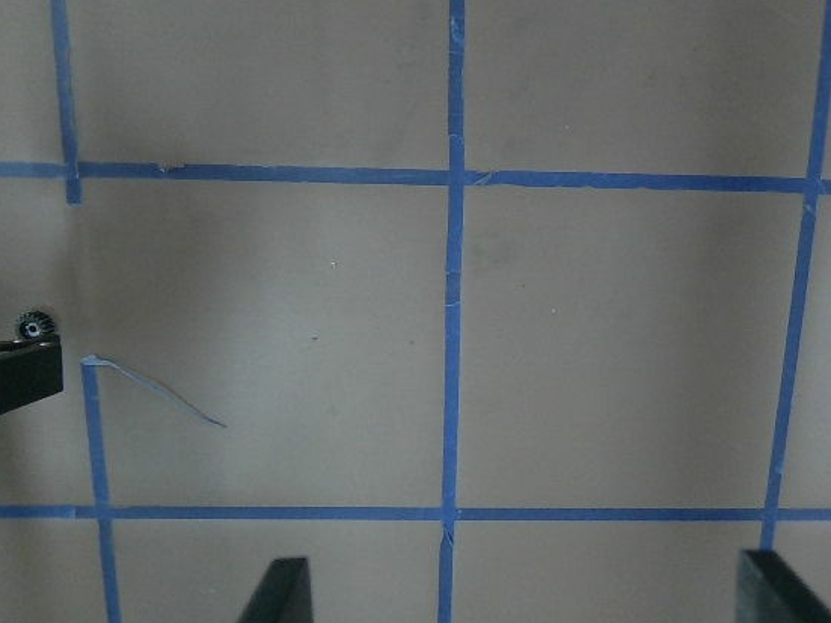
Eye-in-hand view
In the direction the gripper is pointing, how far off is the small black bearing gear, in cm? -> Approx. 30.8 cm.
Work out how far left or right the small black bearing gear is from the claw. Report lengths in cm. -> Around 30.2 cm to the left.
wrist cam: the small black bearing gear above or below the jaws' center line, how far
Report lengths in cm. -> Should be 2.5 cm up.
